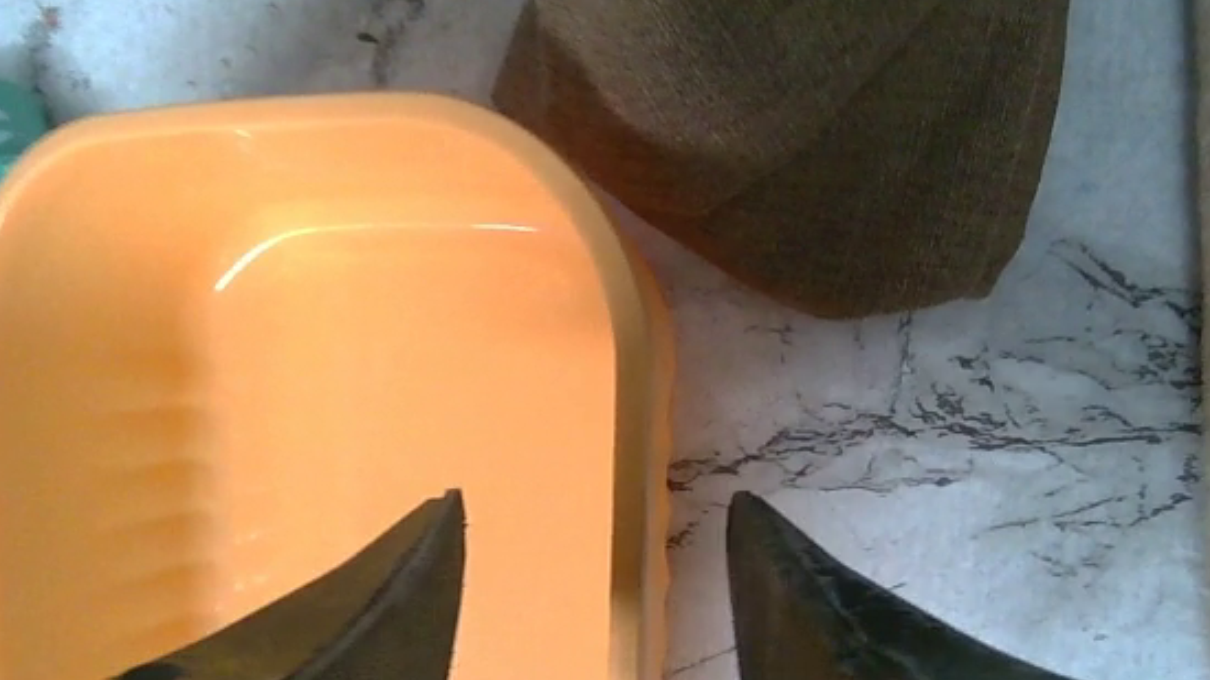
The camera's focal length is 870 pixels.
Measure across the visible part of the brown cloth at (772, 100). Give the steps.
Physical size ~ 12.0 cm
Opposite edges: (496, 100), (1054, 100)
Size in pixels = 1054 - 496 = 558 px
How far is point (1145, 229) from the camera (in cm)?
17.2
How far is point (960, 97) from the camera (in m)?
0.164
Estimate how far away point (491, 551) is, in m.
0.225
